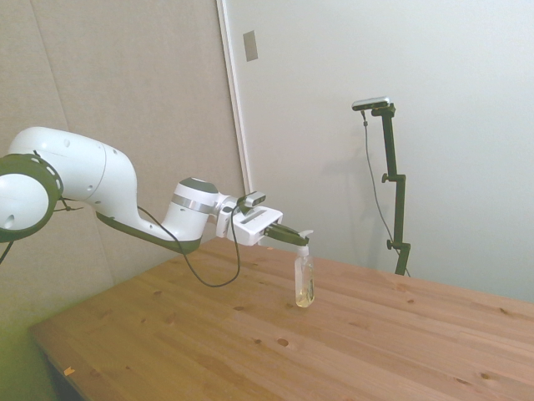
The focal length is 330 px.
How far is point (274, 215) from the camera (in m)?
0.866
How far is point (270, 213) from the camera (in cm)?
87.2
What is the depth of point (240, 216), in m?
0.794
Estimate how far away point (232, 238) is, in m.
0.752
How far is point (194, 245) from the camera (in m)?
0.768
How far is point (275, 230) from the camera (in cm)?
79.1
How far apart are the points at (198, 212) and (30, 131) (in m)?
0.351
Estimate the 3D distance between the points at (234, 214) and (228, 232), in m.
0.051
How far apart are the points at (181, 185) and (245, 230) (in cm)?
18.1
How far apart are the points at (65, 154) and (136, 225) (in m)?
0.197
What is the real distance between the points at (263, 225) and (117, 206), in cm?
32.5
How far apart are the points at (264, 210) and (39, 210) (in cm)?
55.0
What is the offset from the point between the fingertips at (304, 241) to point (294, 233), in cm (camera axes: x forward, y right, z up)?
0.7, -2.3, 1.9
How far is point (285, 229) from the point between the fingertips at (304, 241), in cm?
5.5
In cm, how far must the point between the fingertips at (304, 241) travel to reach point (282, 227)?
6.5
